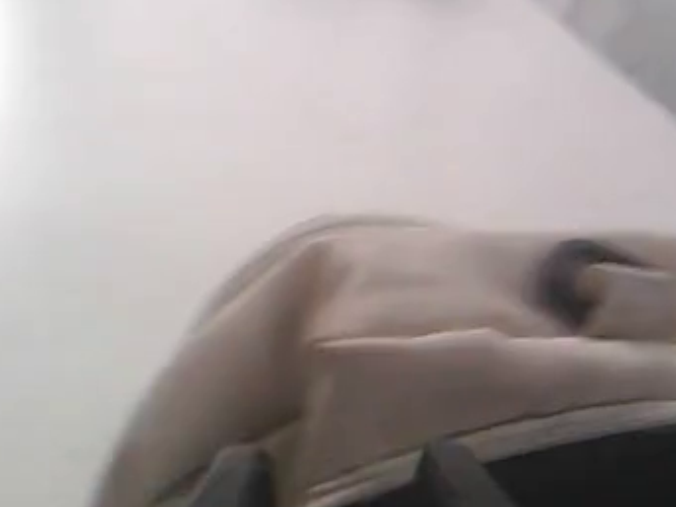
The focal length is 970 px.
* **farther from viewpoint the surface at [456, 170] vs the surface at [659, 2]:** the surface at [659, 2]
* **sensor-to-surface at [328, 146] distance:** 0.629 meters
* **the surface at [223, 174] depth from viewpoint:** 0.577 meters
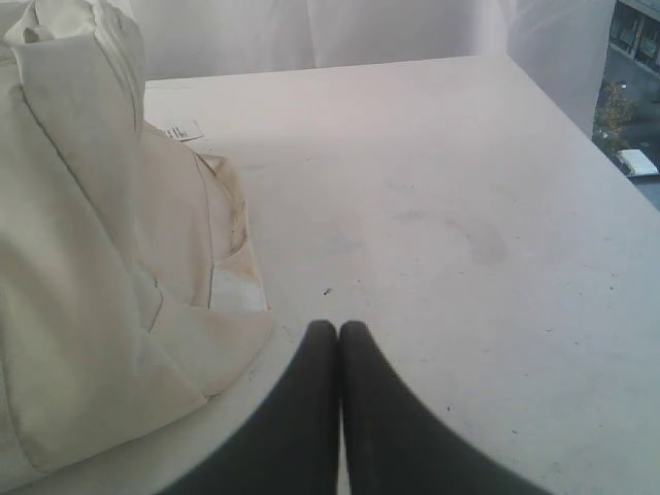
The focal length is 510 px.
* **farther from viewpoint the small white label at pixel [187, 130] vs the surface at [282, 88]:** the surface at [282, 88]
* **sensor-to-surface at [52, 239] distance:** 0.207 meters
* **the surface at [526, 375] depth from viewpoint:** 0.291 meters
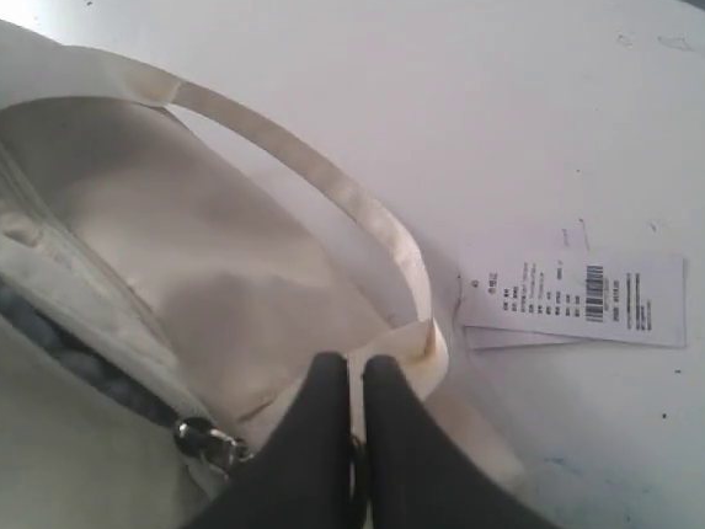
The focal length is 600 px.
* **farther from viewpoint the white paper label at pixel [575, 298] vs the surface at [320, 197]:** the surface at [320, 197]
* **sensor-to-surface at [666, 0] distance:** 0.365 meters
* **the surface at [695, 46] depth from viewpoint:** 0.351 meters
